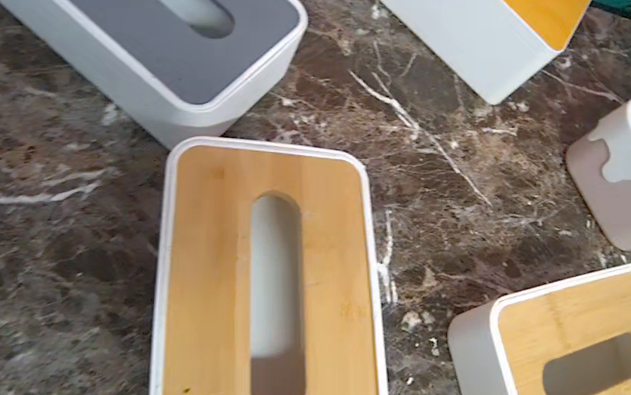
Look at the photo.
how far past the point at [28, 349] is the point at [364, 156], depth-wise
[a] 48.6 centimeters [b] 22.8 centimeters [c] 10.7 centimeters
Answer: c
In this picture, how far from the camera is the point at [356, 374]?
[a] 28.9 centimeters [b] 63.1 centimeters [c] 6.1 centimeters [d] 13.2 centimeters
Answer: a
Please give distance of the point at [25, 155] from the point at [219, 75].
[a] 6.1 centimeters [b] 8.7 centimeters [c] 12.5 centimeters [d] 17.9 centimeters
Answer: c
